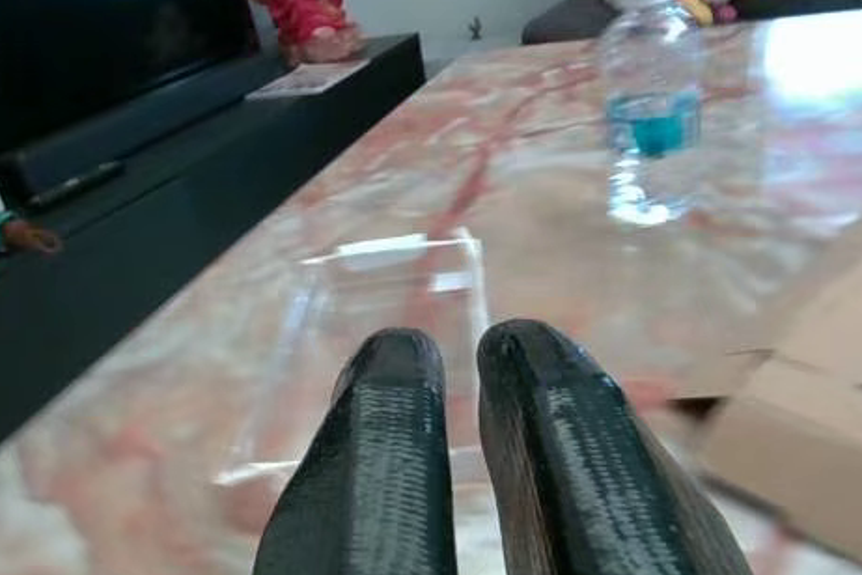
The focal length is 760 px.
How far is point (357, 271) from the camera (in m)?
0.44
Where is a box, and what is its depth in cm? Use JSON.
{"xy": [855, 419], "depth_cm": 24.4}
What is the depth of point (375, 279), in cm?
42.7
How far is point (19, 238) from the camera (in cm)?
101.0
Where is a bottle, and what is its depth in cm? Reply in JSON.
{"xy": [652, 58], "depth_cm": 38.7}
